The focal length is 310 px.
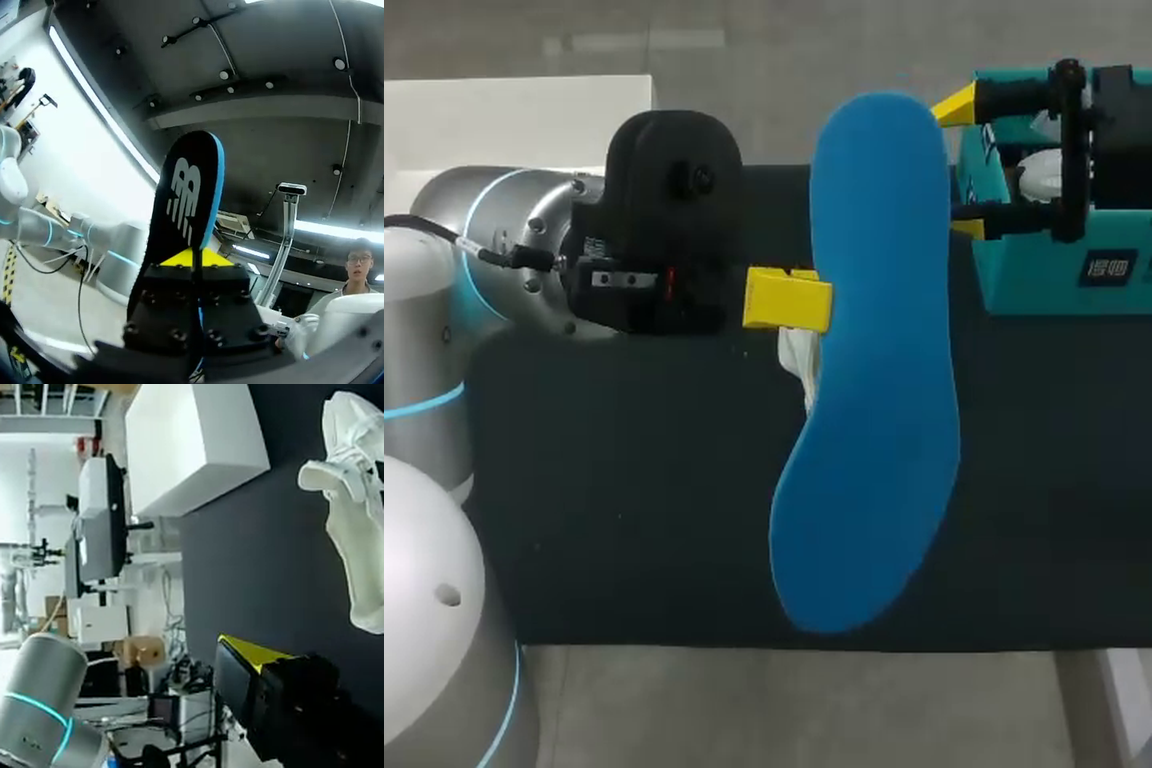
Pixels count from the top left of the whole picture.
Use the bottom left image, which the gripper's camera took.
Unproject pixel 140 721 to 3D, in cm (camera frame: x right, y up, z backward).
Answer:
(-31.3, -108.2, -210.9)

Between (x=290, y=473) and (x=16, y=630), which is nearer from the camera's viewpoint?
(x=290, y=473)

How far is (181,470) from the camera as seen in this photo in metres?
0.532

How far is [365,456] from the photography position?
28.4 centimetres

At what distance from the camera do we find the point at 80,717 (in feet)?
6.513

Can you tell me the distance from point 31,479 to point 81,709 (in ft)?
10.055

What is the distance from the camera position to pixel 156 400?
590 mm

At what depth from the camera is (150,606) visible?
3244 millimetres

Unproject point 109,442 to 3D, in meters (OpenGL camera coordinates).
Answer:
(-1.172, 1.994, -4.214)

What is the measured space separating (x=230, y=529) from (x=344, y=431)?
37.5 centimetres

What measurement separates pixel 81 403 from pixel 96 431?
545 mm

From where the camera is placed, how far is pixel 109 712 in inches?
81.39

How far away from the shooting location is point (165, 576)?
2886 millimetres

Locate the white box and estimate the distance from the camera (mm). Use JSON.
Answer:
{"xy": [193, 421], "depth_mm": 472}

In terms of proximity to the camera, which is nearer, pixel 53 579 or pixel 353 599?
pixel 353 599

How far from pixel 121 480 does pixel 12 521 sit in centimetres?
319.4

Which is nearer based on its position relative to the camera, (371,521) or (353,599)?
(371,521)

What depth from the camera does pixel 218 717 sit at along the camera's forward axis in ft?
6.467
